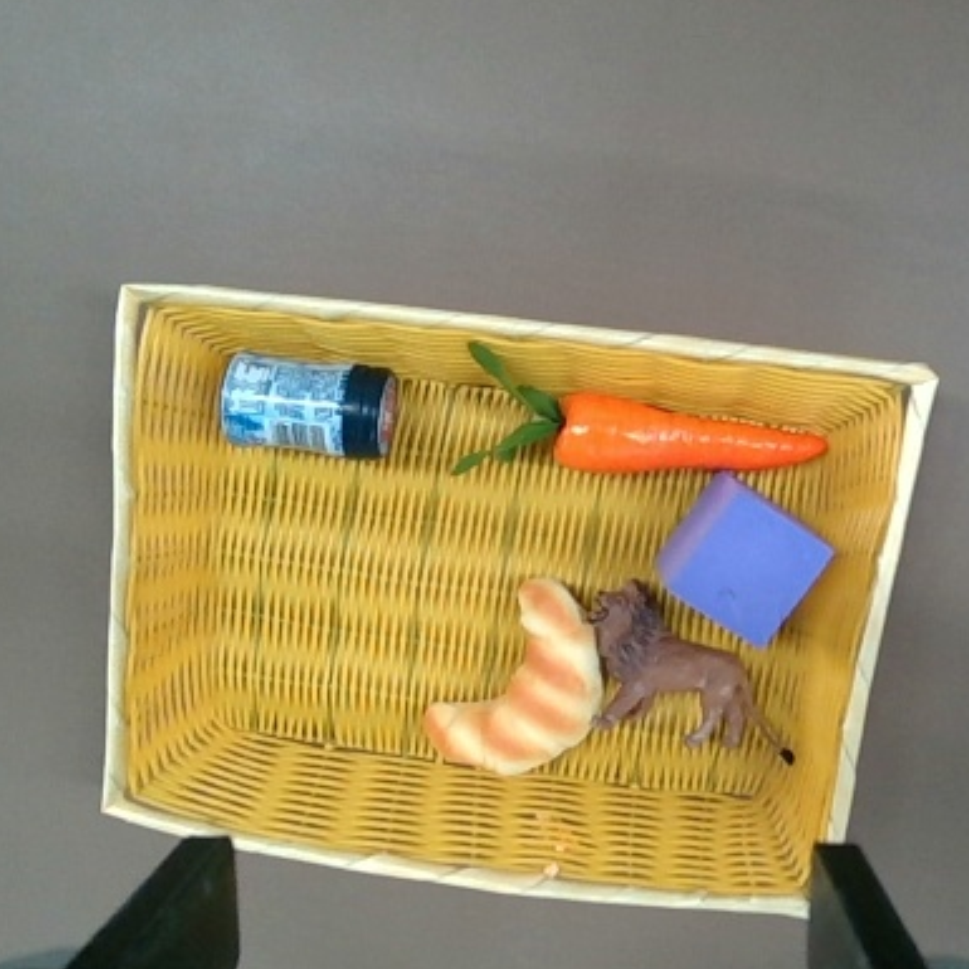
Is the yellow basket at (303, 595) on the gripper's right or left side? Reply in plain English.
For alignment with the yellow basket at (303, 595), the direction of travel is left.
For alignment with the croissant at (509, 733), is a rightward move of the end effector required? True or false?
False.
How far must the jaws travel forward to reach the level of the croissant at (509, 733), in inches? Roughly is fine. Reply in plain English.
The along-axis distance from the fingertips to the croissant at (509, 733) works out to 14 inches.
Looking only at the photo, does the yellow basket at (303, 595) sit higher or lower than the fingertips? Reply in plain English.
In the photo, the yellow basket at (303, 595) appears higher than the fingertips.
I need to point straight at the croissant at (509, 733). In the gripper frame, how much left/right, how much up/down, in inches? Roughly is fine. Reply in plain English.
The in-plane displacement from the gripper axis to the croissant at (509, 733) amounts to 1 inch left and 4 inches down.
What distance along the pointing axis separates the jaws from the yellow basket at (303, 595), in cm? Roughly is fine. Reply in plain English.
For the fingertips to be even with the yellow basket at (303, 595), the arm must advance 38 centimetres.
